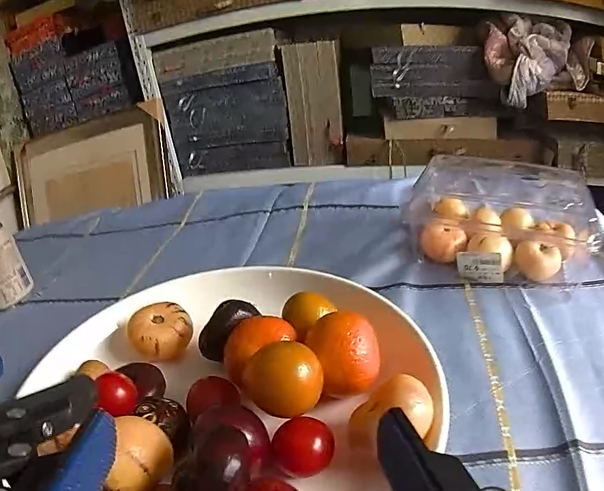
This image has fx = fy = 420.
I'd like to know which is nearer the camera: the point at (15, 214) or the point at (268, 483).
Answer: The point at (268, 483).
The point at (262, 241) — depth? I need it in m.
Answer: Approximately 0.441 m.
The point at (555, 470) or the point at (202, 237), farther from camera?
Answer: The point at (202, 237).
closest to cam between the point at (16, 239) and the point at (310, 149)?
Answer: The point at (16, 239).
